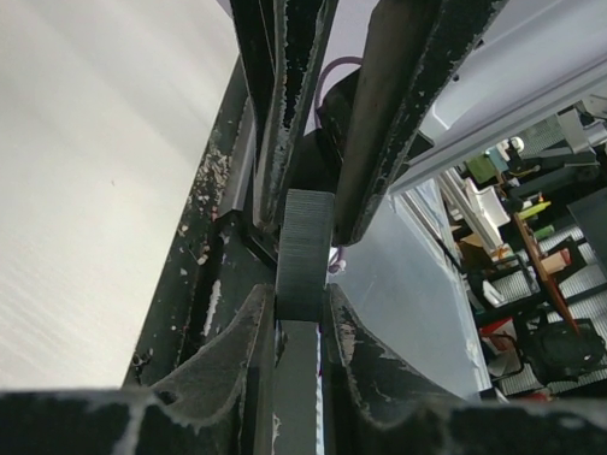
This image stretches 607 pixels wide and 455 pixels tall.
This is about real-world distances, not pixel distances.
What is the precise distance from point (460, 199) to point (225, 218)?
1.07 metres

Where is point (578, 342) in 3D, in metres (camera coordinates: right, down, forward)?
(1.895, 0.792, 3.555)

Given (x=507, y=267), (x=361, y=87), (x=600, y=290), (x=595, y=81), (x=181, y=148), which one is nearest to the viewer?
(x=361, y=87)

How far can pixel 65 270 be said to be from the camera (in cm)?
25.6

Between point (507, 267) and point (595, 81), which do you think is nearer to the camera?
point (595, 81)

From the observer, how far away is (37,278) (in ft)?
0.79

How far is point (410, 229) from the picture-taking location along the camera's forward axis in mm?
846

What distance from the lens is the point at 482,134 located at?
769 millimetres

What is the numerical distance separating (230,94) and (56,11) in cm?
19.6

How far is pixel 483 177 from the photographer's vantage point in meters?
1.67

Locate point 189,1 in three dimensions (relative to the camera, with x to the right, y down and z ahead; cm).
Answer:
(-11.7, -23.3, 53.4)

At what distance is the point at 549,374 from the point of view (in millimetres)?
3603

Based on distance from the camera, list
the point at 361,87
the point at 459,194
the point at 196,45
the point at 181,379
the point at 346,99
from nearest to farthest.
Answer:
the point at 181,379
the point at 361,87
the point at 346,99
the point at 196,45
the point at 459,194

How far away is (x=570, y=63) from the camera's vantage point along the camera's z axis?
2.321 ft

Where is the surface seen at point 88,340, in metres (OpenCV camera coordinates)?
(-0.103, 0.054, 0.250)

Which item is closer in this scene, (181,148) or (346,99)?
(181,148)

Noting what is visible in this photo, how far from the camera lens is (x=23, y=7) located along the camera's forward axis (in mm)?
316

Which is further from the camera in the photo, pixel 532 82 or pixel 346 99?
pixel 532 82

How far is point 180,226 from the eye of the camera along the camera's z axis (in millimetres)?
353

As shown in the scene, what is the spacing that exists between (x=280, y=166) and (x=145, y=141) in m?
0.26

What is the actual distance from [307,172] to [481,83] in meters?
0.16

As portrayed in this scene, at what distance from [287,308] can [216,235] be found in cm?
27.7

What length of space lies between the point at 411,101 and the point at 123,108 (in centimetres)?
29.0
